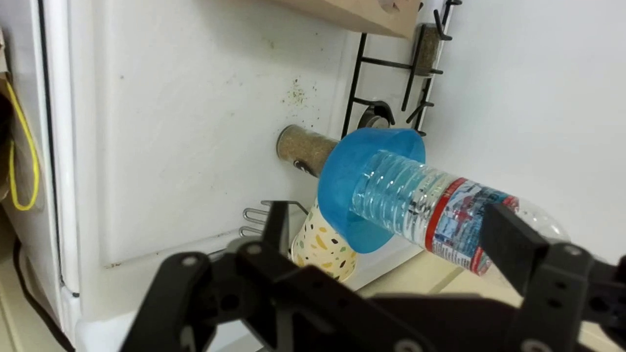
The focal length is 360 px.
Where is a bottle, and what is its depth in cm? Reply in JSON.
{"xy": [424, 203], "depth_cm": 26.3}
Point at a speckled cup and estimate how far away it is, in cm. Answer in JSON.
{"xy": [320, 250], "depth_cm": 39.2}
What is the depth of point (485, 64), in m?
0.638
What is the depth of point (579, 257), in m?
0.111
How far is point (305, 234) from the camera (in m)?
0.408
